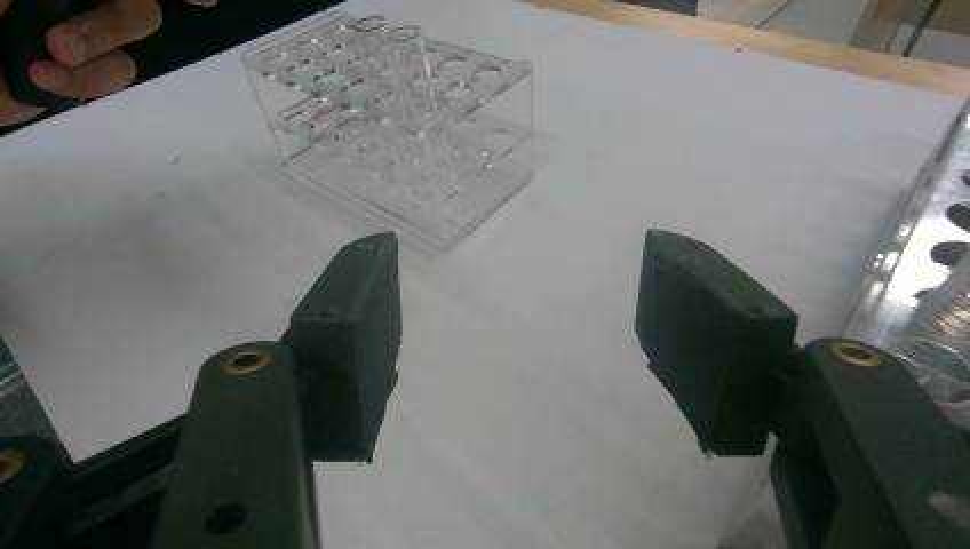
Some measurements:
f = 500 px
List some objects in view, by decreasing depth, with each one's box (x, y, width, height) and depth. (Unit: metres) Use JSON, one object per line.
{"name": "glass test tube", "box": [343, 16, 50, 165], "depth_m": 0.250}
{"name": "clear plastic test tube rack", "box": [242, 11, 291, 238], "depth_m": 0.224}
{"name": "glass test tube", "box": [892, 256, 78, 176], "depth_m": 0.127}

